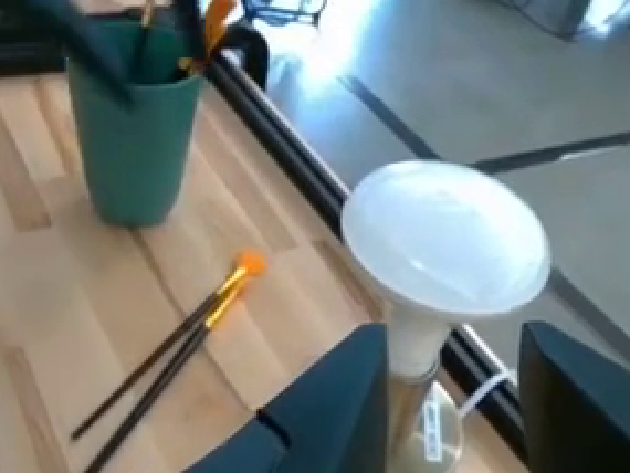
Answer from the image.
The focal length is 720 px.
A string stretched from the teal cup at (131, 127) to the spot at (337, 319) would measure 0.18m.
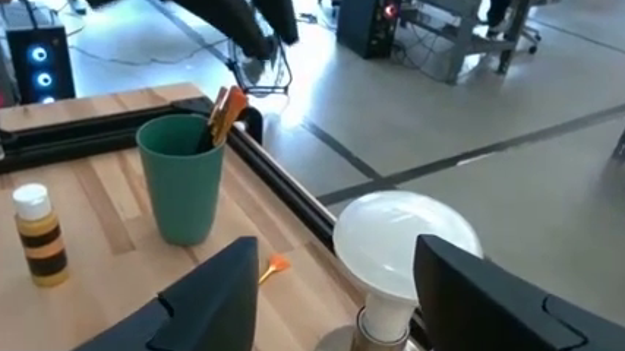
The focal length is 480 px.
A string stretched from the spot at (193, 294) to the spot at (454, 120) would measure 2.99m.
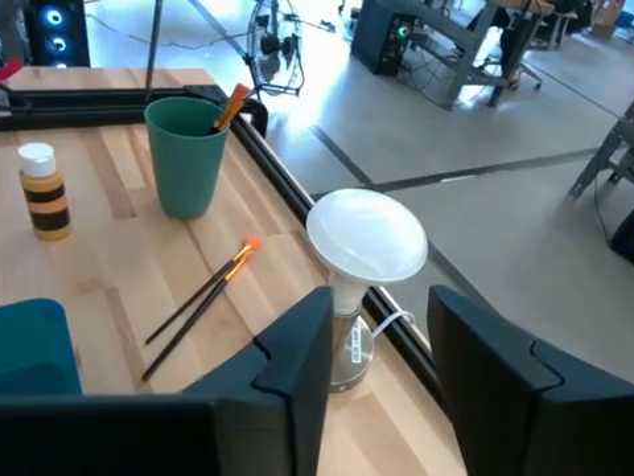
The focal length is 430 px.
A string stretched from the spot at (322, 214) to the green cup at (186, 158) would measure 0.21m.
